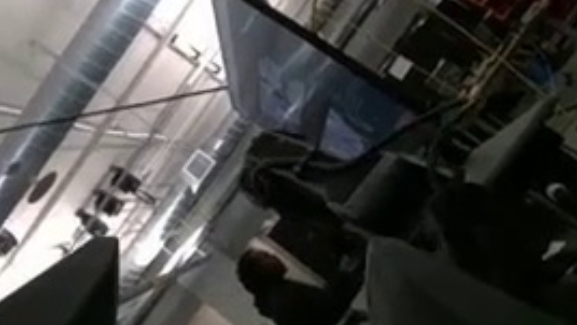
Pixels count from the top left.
Looking through the camera, the point at <194, 218> is about 5.52 m away.
The camera is separated from the point at <184, 67> by 5.63 m.
By my estimate, the point at <166, 136> is 5.65 m from the camera.
Between the point at <519, 82> and the point at <184, 67>, the distance is 2.53 m.
